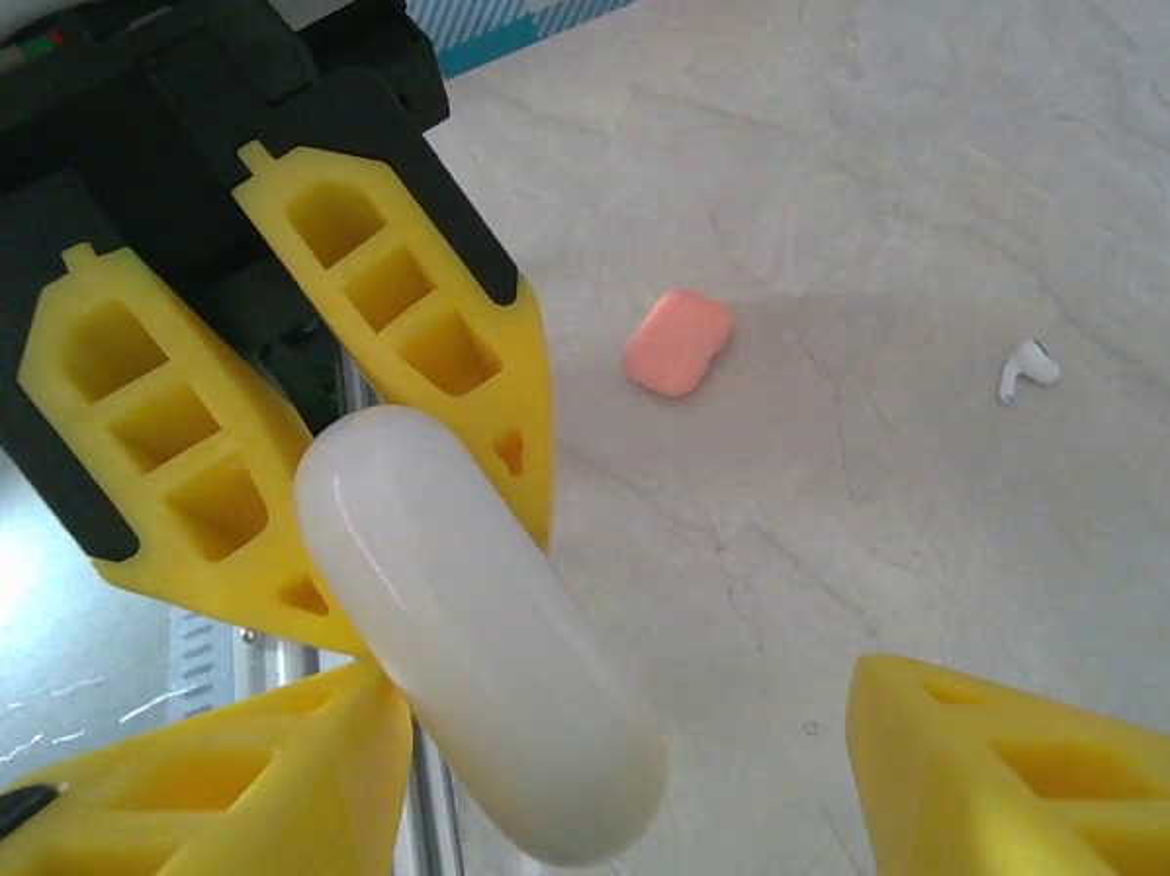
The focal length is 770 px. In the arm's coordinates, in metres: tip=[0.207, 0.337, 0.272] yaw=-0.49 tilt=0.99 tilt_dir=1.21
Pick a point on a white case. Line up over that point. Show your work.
White case: pixel (480, 622)
Spot straight below the gripper: (629, 699)
Gap right in the image ≈ -0.012 m
Gap up in the image ≈ 0.005 m
Image right, in the arm's axes = (cos(yaw), sin(yaw)) = (cos(-0.49), sin(-0.49)) = (0.882, -0.471)
Image up, in the arm's axes = (-sin(yaw), cos(yaw)) = (0.471, 0.882)
Move = gap right × image right + gap up × image up = -0.012 × (0.882, -0.471) + 0.005 × (0.471, 0.882) = (-0.008, 0.010) m
New position = tip + move = (0.207, 0.337) + (-0.008, 0.010) = (0.199, 0.347) m
Length of the move = √((-0.008)² + 0.010²) = 0.013 m
Lined up before the move (within 0.02 m)? 0.013 < 0.02, so yes
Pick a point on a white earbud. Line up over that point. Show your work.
White earbud: pixel (1026, 366)
Spot straight below the gripper: (629, 699)
Gap right in the image ≈ 0.147 m
Gap up in the image ≈ 0.181 m
Image right, in the arm's axes = (cos(yaw), sin(yaw)) = (cos(-0.49), sin(-0.49)) = (0.882, -0.471)
Image up, in the arm's axes = (-sin(yaw), cos(yaw)) = (0.471, 0.882)
Move = gap right × image right + gap up × image up = 0.147 × (0.882, -0.471) + 0.181 × (0.471, 0.882) = (0.215, 0.090) m
New position = tip + move = (0.207, 0.337) + (0.215, 0.090) = (0.422, 0.427) m
Length of the move = √(0.215² + 0.090²) = 0.233 m
Lined up before the move (within 0.02 m)? 0.233 ≥ 0.02, so no
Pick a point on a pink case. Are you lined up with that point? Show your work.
Pink case: pixel (677, 343)
Spot straight below the gripper: (629, 699)
Gap right in the image ≈ -0.019 m, ignoring height (the point only appears right of the landing spot because of the viewpoint)
Gap up in the image ≈ 0.216 m
Image right, in the arm's axes = (cos(yaw), sin(yaw)) = (cos(-0.49), sin(-0.49)) = (0.882, -0.471)
Image up, in the arm's axes = (-sin(yaw), cos(yaw)) = (0.471, 0.882)
Move = gap right × image right + gap up × image up = -0.019 × (0.882, -0.471) + 0.216 × (0.471, 0.882) = (0.085, 0.199) m
New position = tip + move = (0.207, 0.337) + (0.085, 0.199) = (0.292, 0.536) m
Length of the move = √(0.085² + 0.199²) = 0.216 m
Lined up (within 0.02 m)? 0.216 ≥ 0.02, so no
